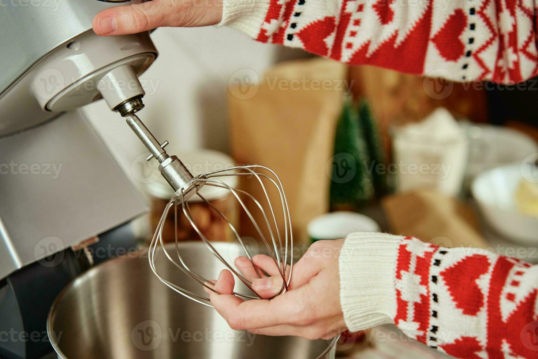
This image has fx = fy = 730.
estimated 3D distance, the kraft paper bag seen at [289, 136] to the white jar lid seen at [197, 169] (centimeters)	14.5
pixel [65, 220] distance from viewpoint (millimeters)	633
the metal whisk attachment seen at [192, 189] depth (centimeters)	57.6
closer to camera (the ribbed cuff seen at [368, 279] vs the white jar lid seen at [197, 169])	ribbed cuff
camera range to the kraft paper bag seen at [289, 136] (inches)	38.4
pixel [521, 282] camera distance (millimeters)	561
